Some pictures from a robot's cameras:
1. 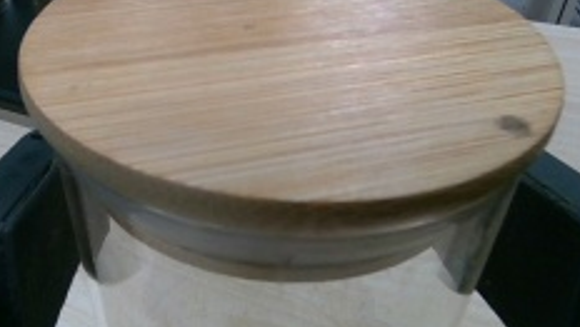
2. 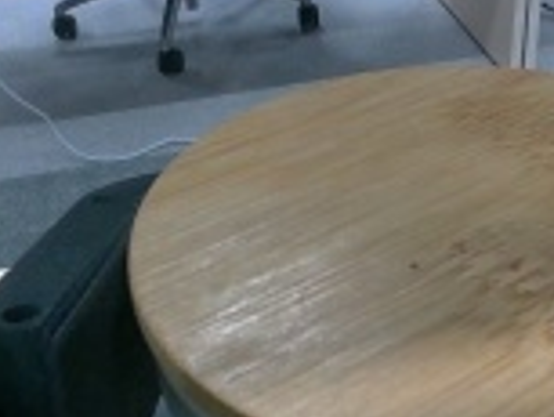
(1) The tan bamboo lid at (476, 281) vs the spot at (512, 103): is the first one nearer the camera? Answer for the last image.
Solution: yes
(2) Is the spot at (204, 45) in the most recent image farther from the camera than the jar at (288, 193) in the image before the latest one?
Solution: yes
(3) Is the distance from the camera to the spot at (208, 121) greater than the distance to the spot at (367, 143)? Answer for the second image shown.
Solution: yes
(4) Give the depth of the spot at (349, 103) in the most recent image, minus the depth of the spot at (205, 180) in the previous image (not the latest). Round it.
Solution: 0.04 metres
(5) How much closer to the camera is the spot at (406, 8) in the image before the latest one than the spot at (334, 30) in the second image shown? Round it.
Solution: 1.87 metres
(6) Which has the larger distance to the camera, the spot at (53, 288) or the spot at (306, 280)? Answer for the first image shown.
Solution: the spot at (53, 288)
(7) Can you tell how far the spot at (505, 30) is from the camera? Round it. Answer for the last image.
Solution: 1.62 metres
